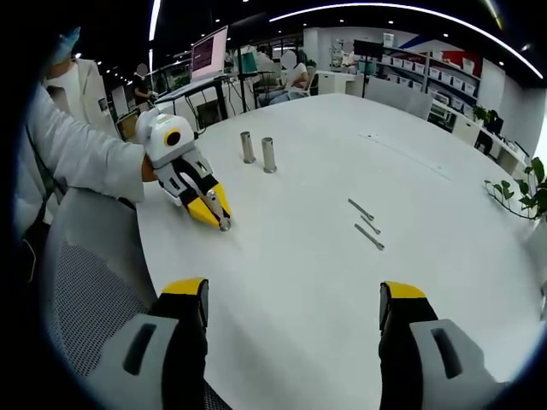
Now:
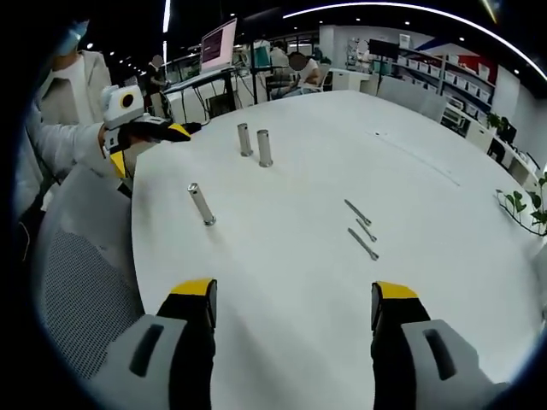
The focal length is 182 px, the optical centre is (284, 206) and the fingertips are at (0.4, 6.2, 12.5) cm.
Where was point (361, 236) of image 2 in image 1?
[366, 230]
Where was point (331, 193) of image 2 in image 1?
[333, 195]
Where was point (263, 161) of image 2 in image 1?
[267, 167]
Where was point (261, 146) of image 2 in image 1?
[266, 153]
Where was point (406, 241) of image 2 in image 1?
[406, 233]
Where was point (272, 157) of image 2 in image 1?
[275, 163]
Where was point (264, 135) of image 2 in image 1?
[268, 142]
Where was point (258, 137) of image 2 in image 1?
[263, 144]
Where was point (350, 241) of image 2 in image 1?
[357, 235]
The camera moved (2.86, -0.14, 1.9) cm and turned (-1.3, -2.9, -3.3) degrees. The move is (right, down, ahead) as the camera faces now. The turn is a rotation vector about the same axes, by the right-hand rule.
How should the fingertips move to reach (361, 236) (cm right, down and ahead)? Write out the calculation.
Match in image 1: (366, 230)
Lens distortion: too large to triangulate
Depth by eye ≈ 20.6 cm
Right of the camera ≈ 9.4 cm
Down from the camera ≈ 3.7 cm
Offset = (right, down, depth) - fingertips = (9.4, 3.7, 20.6) - (0.4, 6.2, 12.5) = (9.0, -2.5, 8.1) cm
Between the fingers? no
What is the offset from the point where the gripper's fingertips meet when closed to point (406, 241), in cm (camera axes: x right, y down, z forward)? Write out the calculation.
Match in image 1: (406, 233)
Lens distortion: too large to triangulate
Depth by eye ≈ 19.4 cm
Right of the camera ≈ 15.8 cm
Down from the camera ≈ 4.5 cm
Offset = (right, down, depth) - fingertips = (15.8, 4.5, 19.4) - (0.4, 6.2, 12.5) = (15.4, -1.7, 6.9) cm
Between the fingers? no
